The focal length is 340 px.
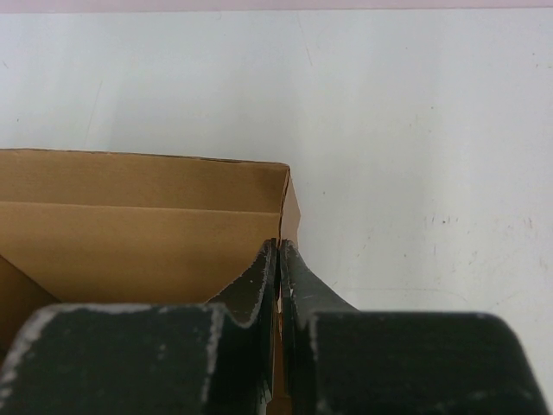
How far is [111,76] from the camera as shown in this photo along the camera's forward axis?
0.417 metres

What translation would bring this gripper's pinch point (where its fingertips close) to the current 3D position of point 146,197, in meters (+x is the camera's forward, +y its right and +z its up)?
(0.047, -0.077, 0.024)

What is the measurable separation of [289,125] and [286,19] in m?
0.135

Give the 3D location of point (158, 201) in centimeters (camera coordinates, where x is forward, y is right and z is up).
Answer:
(19.8, -7.1, 0.5)

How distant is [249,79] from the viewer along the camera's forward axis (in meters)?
0.388

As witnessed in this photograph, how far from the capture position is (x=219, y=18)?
410 millimetres

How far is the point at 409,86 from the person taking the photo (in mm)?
358

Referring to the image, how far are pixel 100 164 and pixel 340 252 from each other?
0.226 m

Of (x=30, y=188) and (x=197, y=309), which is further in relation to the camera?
(x=30, y=188)

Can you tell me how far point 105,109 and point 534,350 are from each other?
0.513m

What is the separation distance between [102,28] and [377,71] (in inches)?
13.91

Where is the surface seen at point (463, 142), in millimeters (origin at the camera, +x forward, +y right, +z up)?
(337, 184, 68)

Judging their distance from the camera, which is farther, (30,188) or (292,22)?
(292,22)

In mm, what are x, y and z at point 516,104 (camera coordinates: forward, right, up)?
(337, 238, 107)

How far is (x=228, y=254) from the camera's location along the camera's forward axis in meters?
0.227

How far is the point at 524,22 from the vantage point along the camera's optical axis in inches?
13.84

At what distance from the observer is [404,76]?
36.1 cm

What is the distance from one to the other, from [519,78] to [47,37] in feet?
1.875

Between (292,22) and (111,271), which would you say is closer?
(111,271)

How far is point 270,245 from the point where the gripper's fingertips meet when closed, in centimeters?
1.5

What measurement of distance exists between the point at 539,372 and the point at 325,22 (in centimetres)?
40.8

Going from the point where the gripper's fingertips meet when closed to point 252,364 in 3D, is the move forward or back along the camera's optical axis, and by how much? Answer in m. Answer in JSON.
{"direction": "back", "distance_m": 0.095}

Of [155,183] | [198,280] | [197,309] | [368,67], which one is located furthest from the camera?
[368,67]

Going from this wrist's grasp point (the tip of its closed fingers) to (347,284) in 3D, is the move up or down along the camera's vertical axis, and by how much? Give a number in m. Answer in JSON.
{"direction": "down", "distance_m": 0.055}

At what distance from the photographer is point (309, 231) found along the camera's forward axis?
34.2 cm

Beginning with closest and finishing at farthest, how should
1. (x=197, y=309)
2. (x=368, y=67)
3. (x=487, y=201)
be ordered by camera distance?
(x=197, y=309)
(x=487, y=201)
(x=368, y=67)

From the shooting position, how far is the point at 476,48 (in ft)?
1.162
